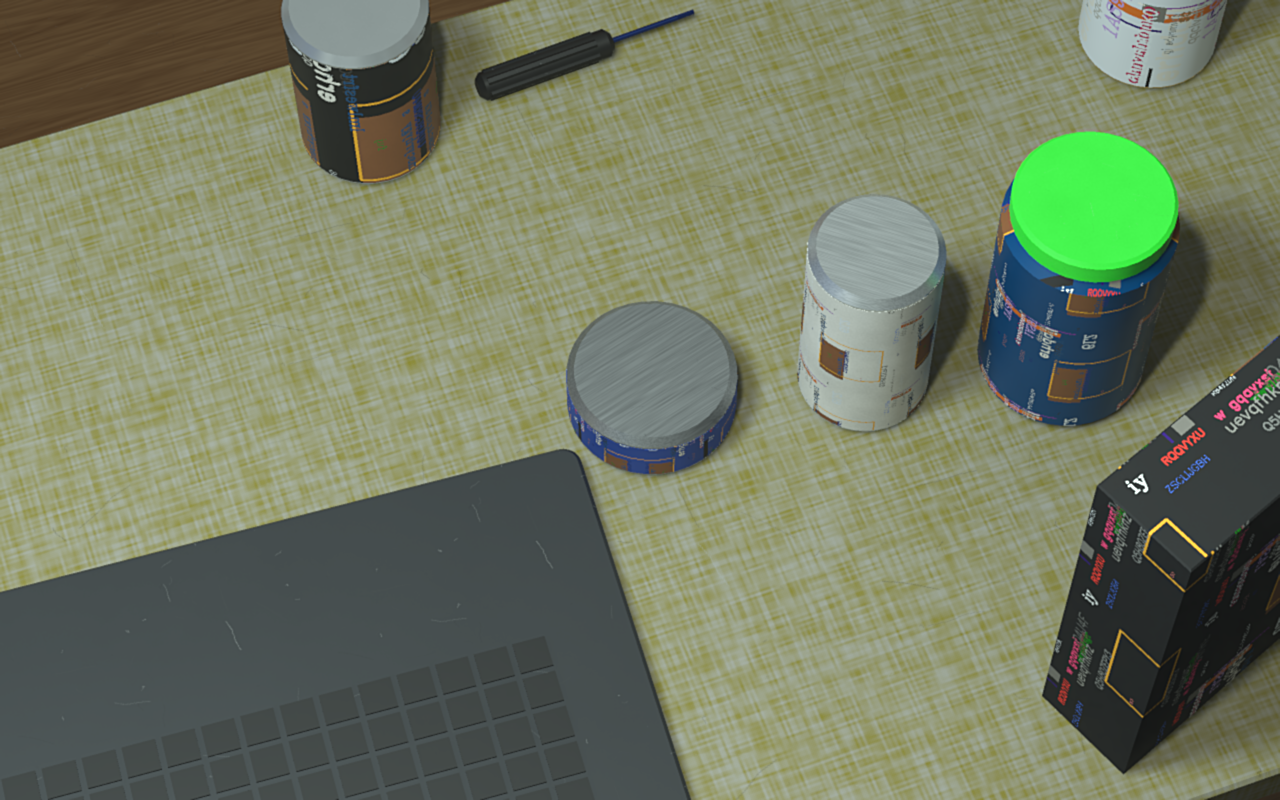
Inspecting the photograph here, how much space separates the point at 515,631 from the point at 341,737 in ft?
0.321

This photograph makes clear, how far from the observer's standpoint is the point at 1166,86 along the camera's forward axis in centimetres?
164.7

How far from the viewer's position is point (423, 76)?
1569mm

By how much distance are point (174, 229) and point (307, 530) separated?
0.660 feet

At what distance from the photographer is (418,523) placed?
1.507m

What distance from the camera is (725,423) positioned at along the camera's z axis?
1526 mm

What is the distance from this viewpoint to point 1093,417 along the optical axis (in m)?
1.537

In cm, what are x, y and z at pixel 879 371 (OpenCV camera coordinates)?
(11.6, -1.4, 149.1)

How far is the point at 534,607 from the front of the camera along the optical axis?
1.484 metres

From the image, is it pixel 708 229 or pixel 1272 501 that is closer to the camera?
pixel 1272 501

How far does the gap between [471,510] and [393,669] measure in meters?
0.093

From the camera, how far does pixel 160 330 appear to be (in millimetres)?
1577

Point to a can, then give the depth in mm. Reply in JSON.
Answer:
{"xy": [651, 387], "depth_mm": 1518}

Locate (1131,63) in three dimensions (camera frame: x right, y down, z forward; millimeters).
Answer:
(260, -178, 1632)

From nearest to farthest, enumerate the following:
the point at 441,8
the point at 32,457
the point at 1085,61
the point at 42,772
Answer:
the point at 42,772 → the point at 32,457 → the point at 1085,61 → the point at 441,8

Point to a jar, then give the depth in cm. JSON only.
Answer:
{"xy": [1077, 277], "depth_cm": 143.0}

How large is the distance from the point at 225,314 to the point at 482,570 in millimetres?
206

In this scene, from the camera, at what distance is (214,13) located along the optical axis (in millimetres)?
2662

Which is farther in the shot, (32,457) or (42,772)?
(32,457)
